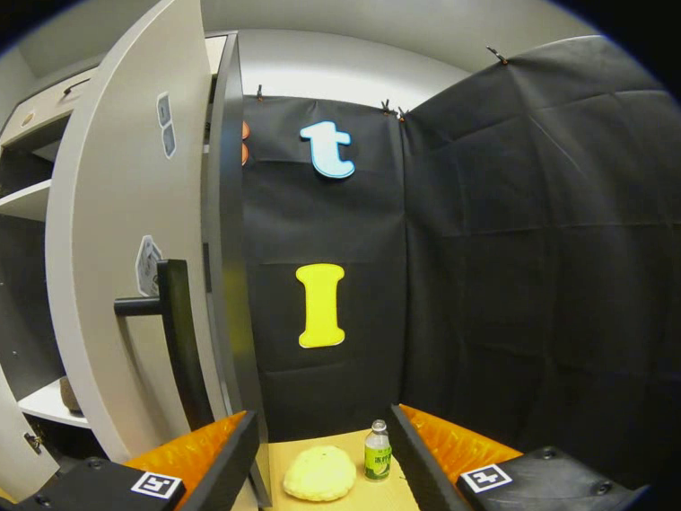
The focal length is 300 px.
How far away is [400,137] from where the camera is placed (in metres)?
1.192

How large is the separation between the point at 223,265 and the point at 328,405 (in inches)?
37.00

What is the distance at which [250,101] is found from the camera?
96.1 cm

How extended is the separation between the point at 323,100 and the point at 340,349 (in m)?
1.179

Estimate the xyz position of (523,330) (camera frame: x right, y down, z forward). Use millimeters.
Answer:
(518, 219, 659)

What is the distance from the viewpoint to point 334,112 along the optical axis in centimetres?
109.8

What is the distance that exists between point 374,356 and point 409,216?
0.651 meters

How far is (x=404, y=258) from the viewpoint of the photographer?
3.760ft

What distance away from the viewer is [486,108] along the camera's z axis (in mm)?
713

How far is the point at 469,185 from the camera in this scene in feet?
2.795

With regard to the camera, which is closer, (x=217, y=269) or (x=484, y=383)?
(x=217, y=269)

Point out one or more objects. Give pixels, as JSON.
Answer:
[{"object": "dark bar handle", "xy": [178, 340]}]

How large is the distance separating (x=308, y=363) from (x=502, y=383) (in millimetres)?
684

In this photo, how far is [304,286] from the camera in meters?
0.991

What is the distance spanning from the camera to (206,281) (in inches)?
12.39

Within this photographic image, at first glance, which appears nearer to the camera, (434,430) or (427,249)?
(434,430)

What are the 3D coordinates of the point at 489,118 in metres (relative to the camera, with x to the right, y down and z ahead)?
(0.470, -0.497, 0.715)

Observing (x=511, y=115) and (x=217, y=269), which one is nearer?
(x=217, y=269)
